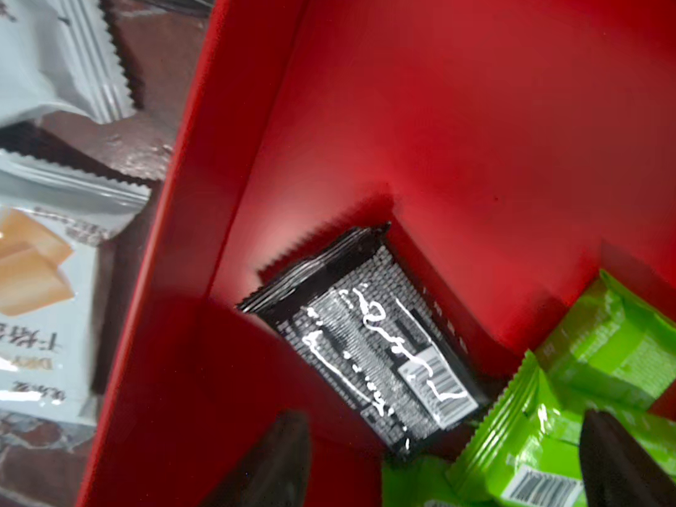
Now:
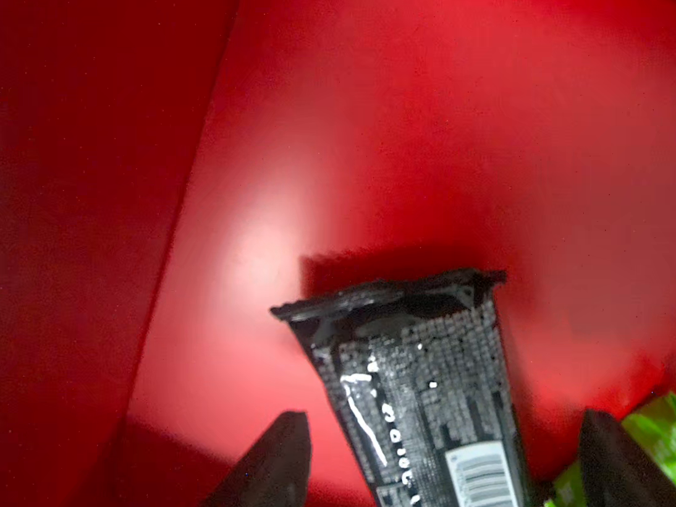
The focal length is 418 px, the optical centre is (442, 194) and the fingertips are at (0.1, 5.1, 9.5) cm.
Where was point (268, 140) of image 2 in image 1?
[314, 114]
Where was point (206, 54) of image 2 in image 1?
[285, 38]
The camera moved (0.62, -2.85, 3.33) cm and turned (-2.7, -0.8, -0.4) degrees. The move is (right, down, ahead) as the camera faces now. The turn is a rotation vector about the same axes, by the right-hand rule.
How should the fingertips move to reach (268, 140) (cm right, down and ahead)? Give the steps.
Match in image 1: (314, 114)
Lens distortion: small, but non-square pixels can throw off triangulation
Depth by eye ≈ 9.5 cm
Right of the camera = (x − centre x) × depth ÷ focal length = (268 − 442) × 9.5 ÷ 418 = -4.0 cm
Down from the camera = (y − centre y) × depth ÷ focal length = (140 − 194) × 9.5 ÷ 418 = -1.2 cm
From the fingertips = (right, down, depth) − fingertips = (-4.0, -1.2, 9.5) − (0.1, 5.1, 9.5) = (-4.1, -6.3, 0.0) cm
Between the fingers? no
